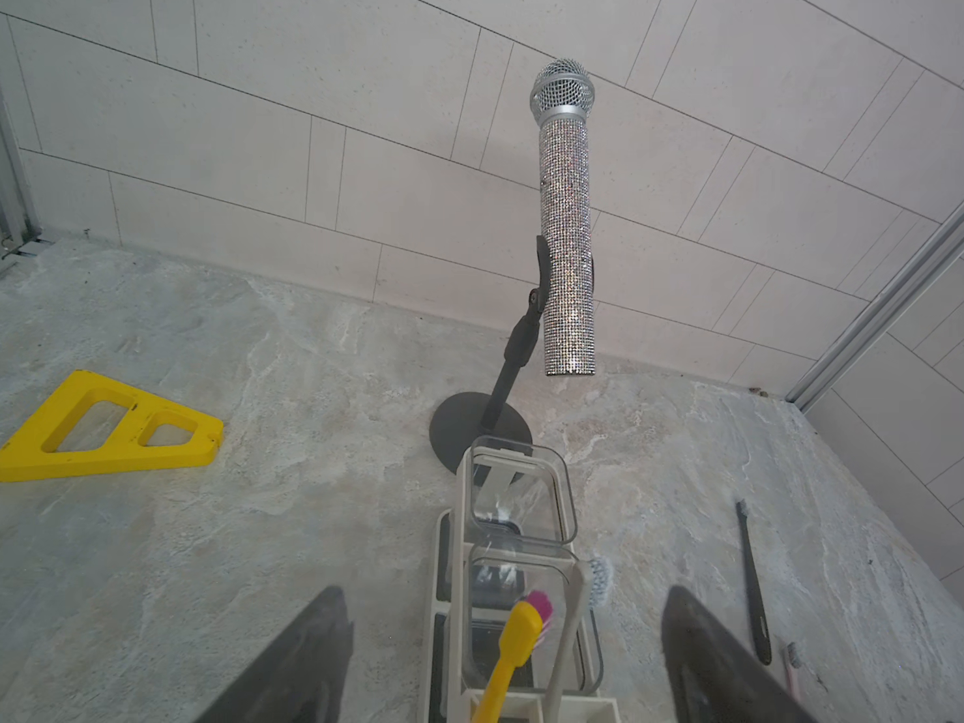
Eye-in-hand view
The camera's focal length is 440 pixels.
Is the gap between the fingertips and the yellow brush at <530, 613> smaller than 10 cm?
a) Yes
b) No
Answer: a)
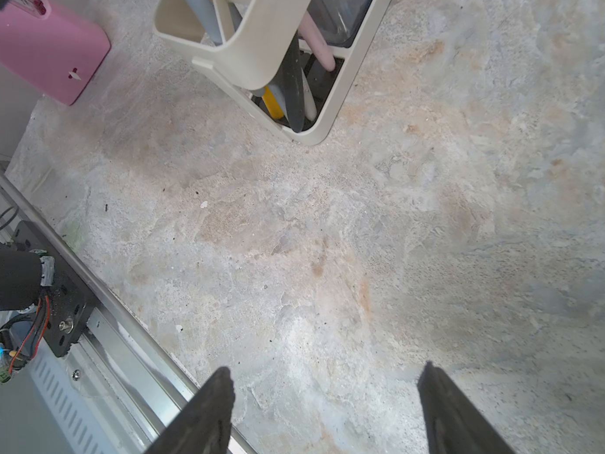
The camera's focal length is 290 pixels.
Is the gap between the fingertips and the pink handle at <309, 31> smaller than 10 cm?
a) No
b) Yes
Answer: a)
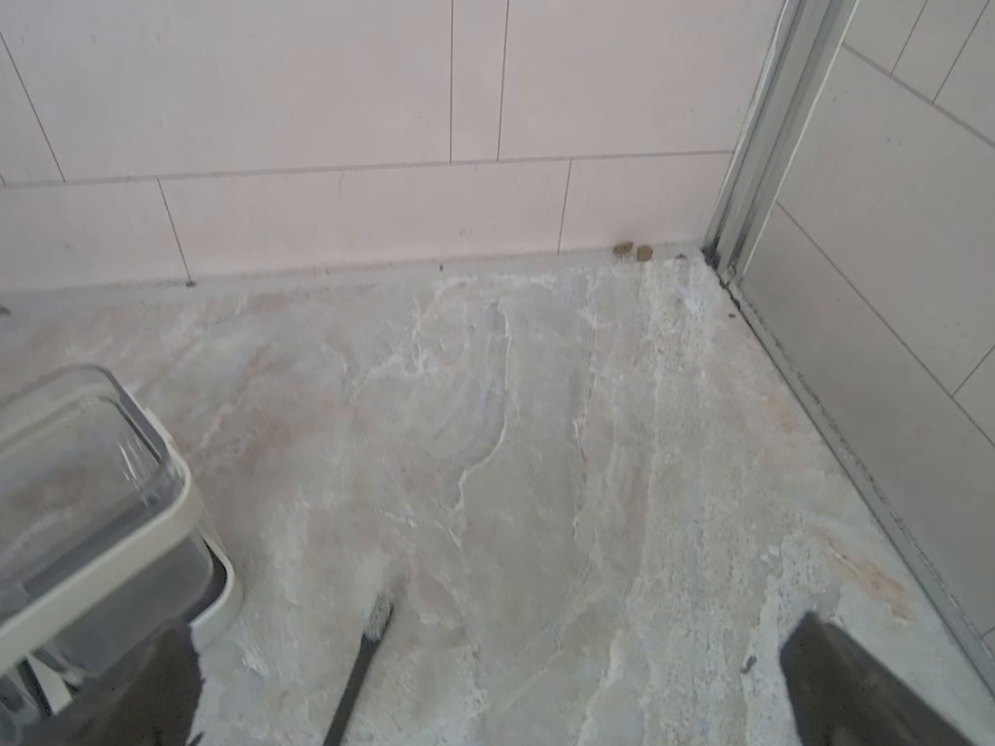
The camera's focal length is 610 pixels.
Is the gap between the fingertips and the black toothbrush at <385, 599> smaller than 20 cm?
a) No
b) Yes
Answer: a)
